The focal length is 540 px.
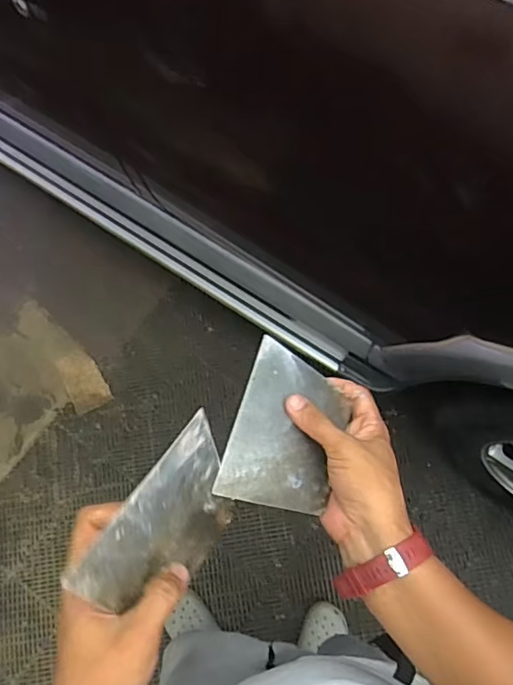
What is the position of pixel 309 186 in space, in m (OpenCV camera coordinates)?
(0.128, -0.342, 1.309)

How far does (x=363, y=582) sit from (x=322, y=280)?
979mm

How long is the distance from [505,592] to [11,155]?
6.212ft

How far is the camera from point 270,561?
140.9 cm

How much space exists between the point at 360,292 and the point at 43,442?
3.306 feet

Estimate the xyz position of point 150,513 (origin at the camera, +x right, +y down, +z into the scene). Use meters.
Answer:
(-0.070, 0.117, 0.354)

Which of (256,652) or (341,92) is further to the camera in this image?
(341,92)

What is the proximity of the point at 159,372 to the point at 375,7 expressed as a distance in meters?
1.030

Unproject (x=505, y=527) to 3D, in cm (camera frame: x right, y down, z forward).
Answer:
(68.8, 51.3, 138.3)

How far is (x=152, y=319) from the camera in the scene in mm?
1723

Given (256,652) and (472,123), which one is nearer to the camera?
(256,652)

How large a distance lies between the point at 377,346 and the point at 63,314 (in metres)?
1.078

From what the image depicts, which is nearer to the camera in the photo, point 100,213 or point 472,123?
point 472,123

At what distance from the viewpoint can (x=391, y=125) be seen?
1165 mm

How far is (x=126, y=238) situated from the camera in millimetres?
1632

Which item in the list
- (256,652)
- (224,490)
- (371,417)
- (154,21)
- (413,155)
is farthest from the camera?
(154,21)

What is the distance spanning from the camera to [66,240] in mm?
1871

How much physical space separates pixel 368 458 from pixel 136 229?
1295 millimetres

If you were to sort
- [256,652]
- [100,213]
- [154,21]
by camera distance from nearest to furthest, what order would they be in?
1. [256,652]
2. [154,21]
3. [100,213]

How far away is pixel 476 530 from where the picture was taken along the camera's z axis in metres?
1.382

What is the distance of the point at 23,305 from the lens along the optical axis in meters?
1.796

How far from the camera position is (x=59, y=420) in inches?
62.82

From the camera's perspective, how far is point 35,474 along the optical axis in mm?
1552
